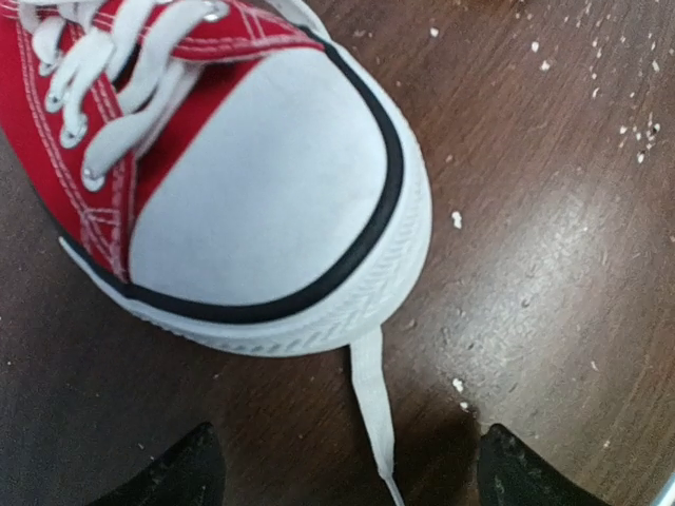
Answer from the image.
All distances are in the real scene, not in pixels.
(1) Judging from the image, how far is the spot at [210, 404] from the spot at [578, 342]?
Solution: approximately 12.4 cm
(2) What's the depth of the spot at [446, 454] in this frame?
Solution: approximately 9.9 cm
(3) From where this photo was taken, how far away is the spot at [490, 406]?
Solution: approximately 10.0 cm
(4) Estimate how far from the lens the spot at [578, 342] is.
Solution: approximately 10.1 cm
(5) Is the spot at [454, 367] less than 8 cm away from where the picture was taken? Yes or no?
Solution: no
